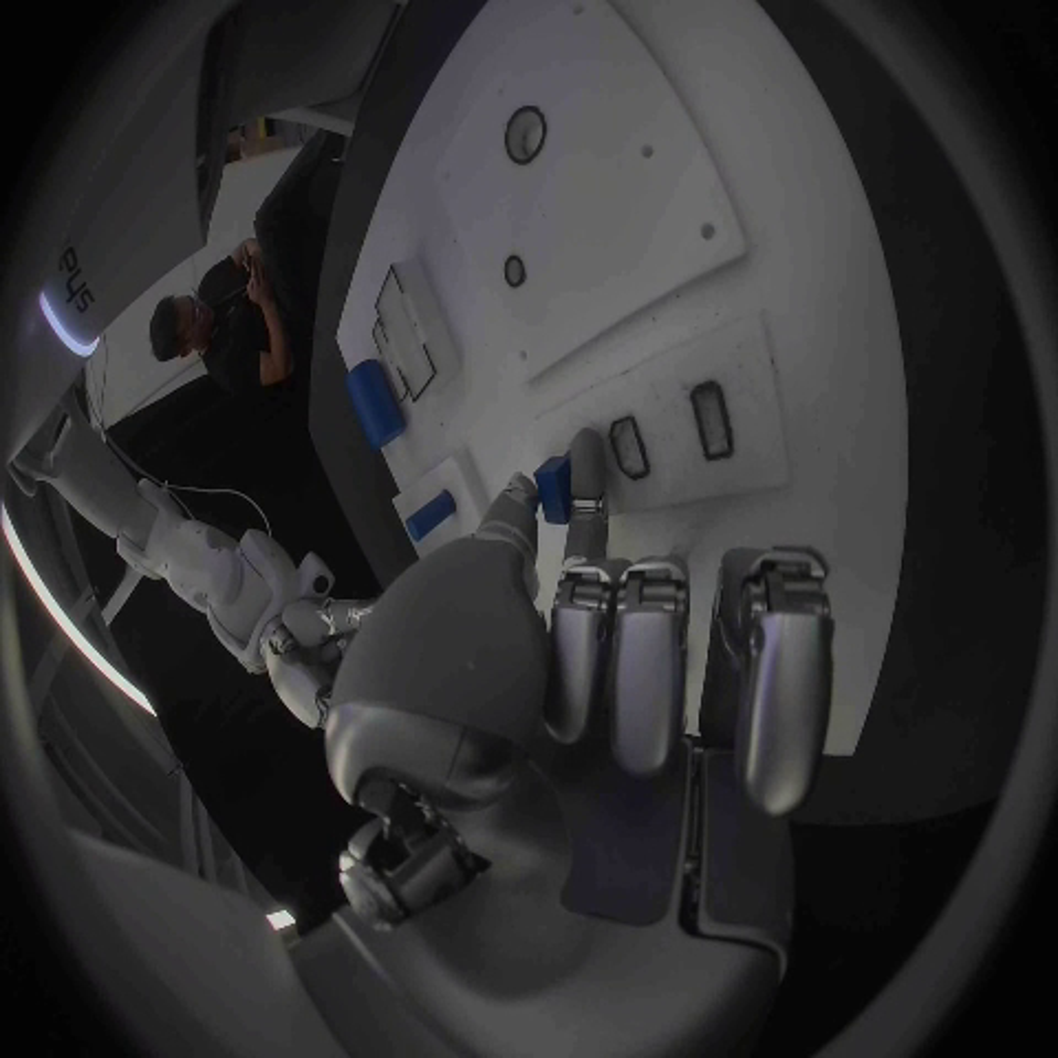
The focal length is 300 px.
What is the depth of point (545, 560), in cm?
19.3
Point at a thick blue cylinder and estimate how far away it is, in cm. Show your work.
Pixel: (375, 408)
Endpoints: (359, 365), (389, 441)
Apparent size = √((389 - 359)² + (441 - 365)²) = 82 px
True size ≈ 5.3 cm
Depth = focal length × true size / apparent size = 300 × 5.3 / 82 = 19.4 cm
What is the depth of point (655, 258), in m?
0.076
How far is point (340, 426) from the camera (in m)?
0.350
